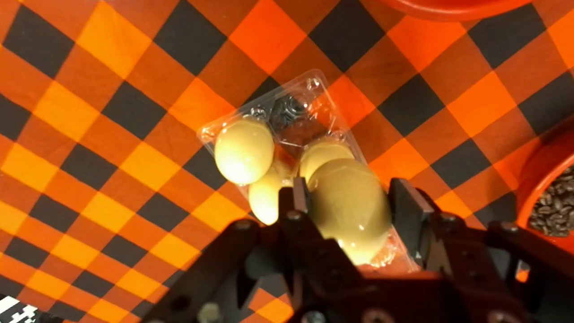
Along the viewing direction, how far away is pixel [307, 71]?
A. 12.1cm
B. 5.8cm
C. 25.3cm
C. 25.3cm
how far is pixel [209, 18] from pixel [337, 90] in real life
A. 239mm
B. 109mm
B. 109mm
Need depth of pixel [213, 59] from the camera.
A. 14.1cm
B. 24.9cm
B. 24.9cm
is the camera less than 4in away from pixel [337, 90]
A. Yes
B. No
B. No
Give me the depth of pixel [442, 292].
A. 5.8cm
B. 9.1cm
B. 9.1cm
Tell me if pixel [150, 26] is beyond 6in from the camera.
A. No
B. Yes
B. Yes
